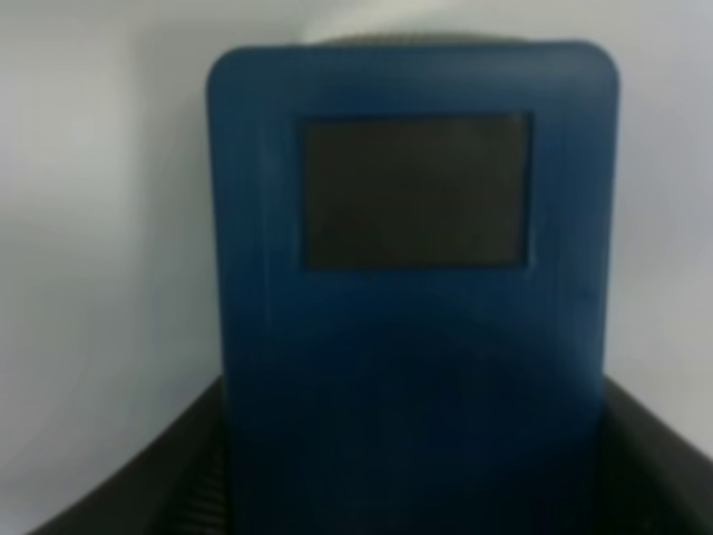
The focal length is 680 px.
### Would you say the spot at pixel [418, 198] lies more than 0.2 m from where the camera is? (Y/N)
N

### is the camera less than 0.2 m away from the spot at pixel [242, 147]
(Y/N)
Y

### depth from camera for the spot at pixel [526, 289]
Report lengths in m. Roughly is fine.
0.09

